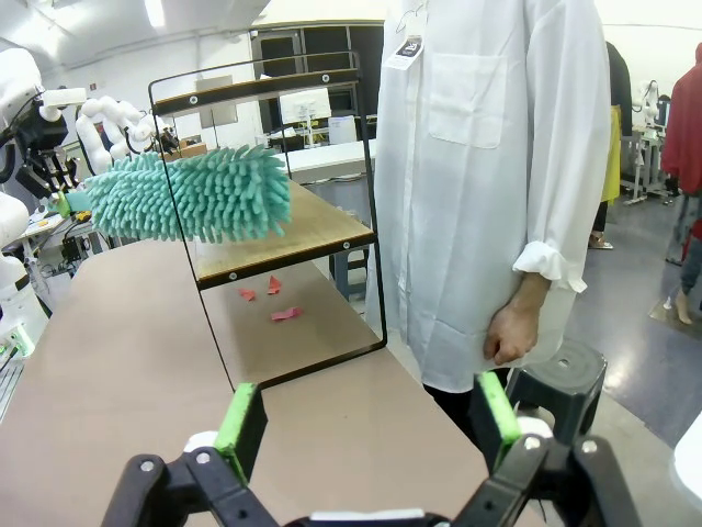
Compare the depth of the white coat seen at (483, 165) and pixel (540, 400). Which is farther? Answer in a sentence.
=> As for the white coat seen at (483, 165) and pixel (540, 400), the farther away is pixel (540, 400).
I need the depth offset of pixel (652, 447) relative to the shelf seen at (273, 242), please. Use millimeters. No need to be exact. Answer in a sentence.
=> In this image, pixel (652, 447) is behind the shelf seen at (273, 242) by roughly 571 mm.
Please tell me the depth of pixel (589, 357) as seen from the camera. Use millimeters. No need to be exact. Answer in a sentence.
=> The distance from the camera to pixel (589, 357) is 996 mm.
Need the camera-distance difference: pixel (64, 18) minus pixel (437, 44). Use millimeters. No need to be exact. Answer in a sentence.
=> How much farther pixel (64, 18) is than pixel (437, 44) from the camera: 2329 mm.
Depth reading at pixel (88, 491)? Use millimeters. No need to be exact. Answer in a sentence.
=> Pixel (88, 491) appears at a camera distance of 318 mm.
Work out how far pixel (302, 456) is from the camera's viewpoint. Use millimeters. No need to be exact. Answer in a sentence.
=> The camera sees pixel (302, 456) at a depth of 368 mm.
